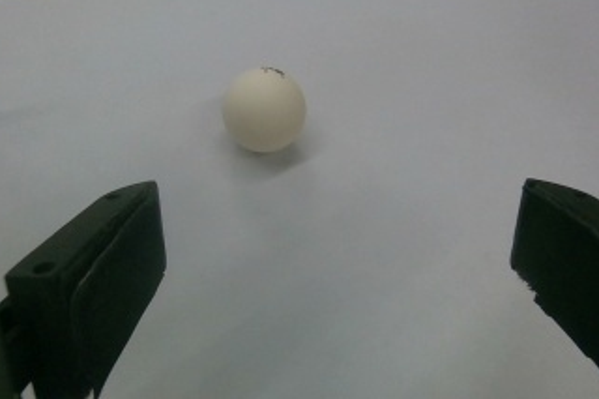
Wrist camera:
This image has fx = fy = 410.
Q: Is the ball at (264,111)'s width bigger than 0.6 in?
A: Yes.
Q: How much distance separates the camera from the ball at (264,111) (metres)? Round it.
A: Estimated at 0.18 m.
